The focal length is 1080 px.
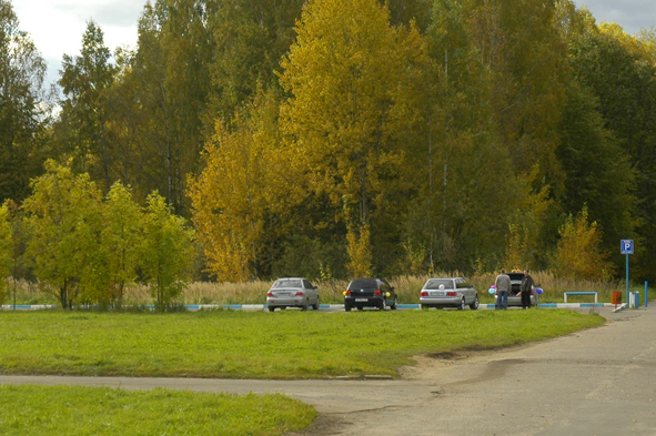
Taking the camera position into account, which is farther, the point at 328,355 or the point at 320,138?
the point at 320,138

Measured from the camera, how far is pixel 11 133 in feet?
243

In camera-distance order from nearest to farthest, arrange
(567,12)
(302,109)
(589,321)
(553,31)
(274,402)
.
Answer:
(274,402), (589,321), (302,109), (553,31), (567,12)

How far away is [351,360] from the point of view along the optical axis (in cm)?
2260

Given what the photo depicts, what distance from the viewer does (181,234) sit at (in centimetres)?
4244

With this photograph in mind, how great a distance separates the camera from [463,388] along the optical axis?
63.7 feet

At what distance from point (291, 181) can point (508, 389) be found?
38087 mm

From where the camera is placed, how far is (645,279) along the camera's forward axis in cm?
7909

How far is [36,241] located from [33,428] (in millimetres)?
29254

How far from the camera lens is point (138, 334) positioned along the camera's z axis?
2877 cm

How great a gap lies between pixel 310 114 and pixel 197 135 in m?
16.7

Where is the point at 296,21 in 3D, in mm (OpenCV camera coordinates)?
(-1663, -10377, 57167)

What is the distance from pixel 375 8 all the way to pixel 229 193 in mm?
12092

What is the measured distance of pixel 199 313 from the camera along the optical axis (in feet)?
132

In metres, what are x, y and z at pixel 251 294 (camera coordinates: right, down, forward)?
(-3.62, 3.62, 50.81)

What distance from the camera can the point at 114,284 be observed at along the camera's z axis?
4236cm

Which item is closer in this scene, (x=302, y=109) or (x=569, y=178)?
(x=302, y=109)

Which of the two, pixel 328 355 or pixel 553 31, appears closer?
pixel 328 355

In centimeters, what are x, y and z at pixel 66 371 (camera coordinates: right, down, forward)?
(-521, 305, 2104)

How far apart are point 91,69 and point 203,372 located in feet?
201

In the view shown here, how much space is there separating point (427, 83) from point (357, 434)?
4421 cm

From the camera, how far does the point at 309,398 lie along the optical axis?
17.6 meters

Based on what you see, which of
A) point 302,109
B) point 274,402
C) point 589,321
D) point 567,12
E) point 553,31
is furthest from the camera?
point 567,12
